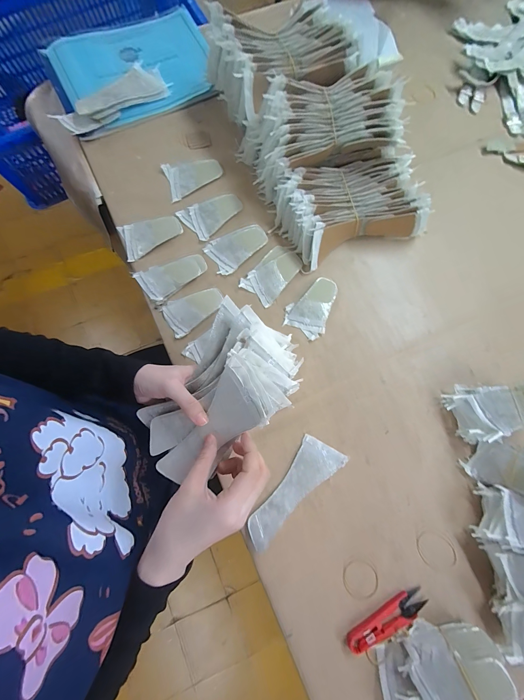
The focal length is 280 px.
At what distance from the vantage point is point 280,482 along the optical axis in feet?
1.302

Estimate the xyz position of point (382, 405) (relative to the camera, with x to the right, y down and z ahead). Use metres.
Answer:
(0.181, 0.083, 0.429)

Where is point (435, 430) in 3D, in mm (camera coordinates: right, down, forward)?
(258, 120, 421)

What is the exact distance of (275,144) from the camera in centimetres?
40.3

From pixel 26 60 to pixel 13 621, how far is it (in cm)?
113.0

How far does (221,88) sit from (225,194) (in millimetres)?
163

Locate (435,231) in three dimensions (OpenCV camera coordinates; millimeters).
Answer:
(299, -204, 489)

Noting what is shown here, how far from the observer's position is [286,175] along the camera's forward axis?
1.428ft

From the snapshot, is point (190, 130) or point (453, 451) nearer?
point (453, 451)

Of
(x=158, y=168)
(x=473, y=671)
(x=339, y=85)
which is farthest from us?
(x=158, y=168)

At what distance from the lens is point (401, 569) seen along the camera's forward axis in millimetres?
379

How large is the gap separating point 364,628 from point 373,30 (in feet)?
3.223

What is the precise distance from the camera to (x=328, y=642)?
357 millimetres

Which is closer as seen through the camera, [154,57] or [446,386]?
[446,386]

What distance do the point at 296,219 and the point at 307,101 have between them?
0.524 ft

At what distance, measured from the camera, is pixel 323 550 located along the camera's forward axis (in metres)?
0.381

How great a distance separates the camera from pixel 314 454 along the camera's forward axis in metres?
0.408

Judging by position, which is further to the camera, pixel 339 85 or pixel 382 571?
pixel 339 85

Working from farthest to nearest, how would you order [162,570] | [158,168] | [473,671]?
[158,168] → [473,671] → [162,570]

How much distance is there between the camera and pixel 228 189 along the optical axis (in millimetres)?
488

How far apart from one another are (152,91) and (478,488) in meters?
0.816

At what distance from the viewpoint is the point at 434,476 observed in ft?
1.327

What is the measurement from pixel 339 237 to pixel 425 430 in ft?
1.065
